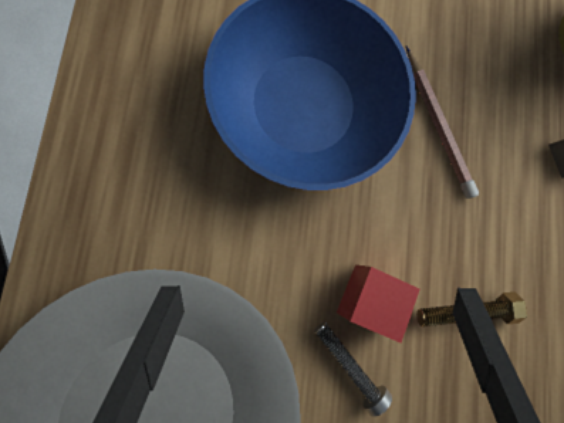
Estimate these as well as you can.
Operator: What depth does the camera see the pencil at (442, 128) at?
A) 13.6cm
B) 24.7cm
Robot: B
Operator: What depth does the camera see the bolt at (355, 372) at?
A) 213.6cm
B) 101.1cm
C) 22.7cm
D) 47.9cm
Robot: C
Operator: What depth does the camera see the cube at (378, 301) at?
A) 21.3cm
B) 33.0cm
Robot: A
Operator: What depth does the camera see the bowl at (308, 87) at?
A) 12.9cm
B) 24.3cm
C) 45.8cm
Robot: B
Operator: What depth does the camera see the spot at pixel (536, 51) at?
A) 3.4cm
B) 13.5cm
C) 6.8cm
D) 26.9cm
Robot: D
